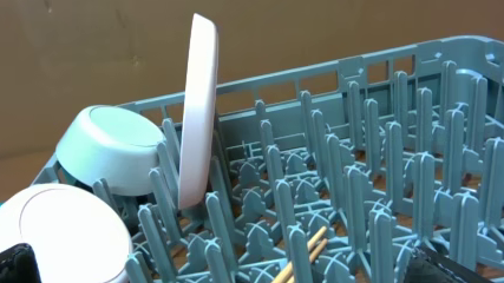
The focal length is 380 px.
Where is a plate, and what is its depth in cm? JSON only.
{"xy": [198, 110], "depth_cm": 29.2}
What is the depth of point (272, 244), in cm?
33.3
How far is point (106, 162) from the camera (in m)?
0.367
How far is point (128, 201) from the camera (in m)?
0.389
